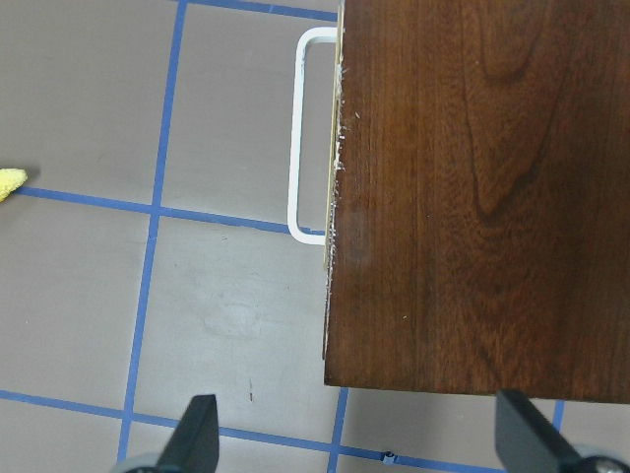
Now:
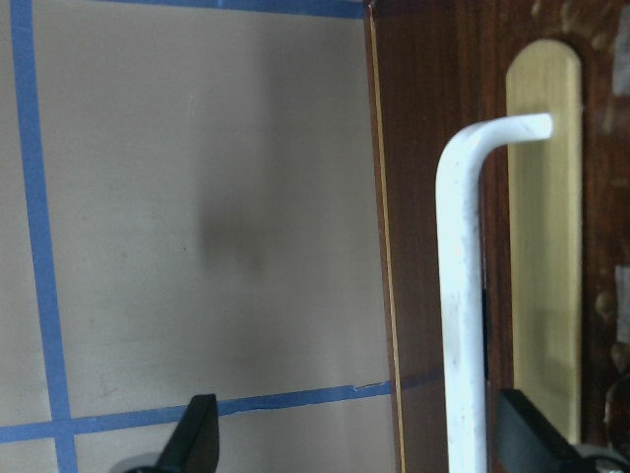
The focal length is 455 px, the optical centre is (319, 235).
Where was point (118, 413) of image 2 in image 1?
[182, 209]
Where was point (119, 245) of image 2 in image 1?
[200, 122]
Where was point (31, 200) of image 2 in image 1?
[166, 93]
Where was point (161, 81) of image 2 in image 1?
[235, 45]
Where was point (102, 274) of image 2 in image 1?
[190, 135]
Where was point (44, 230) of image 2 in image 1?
[169, 108]
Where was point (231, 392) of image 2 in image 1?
[241, 213]
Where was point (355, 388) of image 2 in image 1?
[311, 230]
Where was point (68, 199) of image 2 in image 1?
[182, 96]
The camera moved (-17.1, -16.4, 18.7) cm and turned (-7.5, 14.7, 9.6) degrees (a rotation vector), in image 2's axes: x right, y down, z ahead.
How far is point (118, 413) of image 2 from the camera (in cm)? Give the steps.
Match in image 1: (182, 209)
Lens distortion: small
With the camera's turn undone = (182, 209) rotated by (7.5, -14.7, -9.6) degrees = (30, 179)
Parallax in y = 179 - 413 = -234 px
Pixels from centre = 179 - 235 = -56 px
Depth = (focal length * move down - pixels from centre * move ahead) / parallax = (455 * (-16.4) - (-56) * 18.7) / (-234) = (-7462 - (-1047.2)) / (-234) = -6414.8 / (-234) = 27.4 cm
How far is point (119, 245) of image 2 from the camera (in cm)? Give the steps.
Match in image 1: (200, 122)
Lens distortion: small
With the camera's turn undone = (200, 122) rotated by (7.5, -14.7, -9.6) degrees = (28, 75)
Parallax in y = 75 - 245 = -170 px
Pixels from centre = 75 - 235 = -160 px
Depth = (focal length * move down - pixels from centre * move ahead) / parallax = (455 * (-16.4) - (-160) * 18.7) / (-170) = (-7462 - (-2992)) / (-170) = -4470 / (-170) = 26.3 cm
